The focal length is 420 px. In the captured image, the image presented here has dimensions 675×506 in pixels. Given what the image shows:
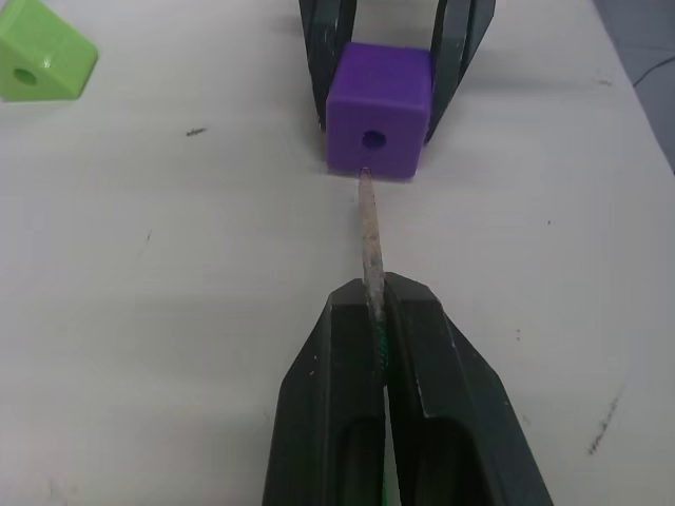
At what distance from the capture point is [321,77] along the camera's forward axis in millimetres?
126

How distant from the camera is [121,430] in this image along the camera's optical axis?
0.10 m

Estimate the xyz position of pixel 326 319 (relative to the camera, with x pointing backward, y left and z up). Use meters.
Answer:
(-0.077, 0.002, -0.013)

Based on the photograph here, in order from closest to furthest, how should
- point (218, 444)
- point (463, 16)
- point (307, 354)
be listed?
1. point (307, 354)
2. point (218, 444)
3. point (463, 16)

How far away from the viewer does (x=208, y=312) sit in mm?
112

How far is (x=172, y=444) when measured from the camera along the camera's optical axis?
95 millimetres

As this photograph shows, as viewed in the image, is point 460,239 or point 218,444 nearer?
point 218,444

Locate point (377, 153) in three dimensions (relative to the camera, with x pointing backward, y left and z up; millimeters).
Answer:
(-127, -12, 30)

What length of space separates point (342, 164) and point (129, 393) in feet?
0.29

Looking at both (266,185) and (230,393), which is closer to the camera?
(230,393)

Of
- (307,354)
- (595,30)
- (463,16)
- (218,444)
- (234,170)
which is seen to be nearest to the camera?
(307,354)

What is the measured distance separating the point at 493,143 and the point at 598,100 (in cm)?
5.1

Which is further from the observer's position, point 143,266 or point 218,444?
point 143,266

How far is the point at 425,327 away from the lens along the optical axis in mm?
72

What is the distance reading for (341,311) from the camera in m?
0.08

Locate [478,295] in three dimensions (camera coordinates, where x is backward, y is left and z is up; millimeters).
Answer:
(-113, -38, -12)

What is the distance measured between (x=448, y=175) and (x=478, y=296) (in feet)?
0.14

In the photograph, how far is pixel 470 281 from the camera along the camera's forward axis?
0.378 ft

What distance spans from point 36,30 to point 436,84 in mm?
150

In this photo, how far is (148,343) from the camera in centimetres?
10.8

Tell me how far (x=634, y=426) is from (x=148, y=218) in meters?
0.14

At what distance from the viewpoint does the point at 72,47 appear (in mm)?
166

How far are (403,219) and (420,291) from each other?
4.7 centimetres
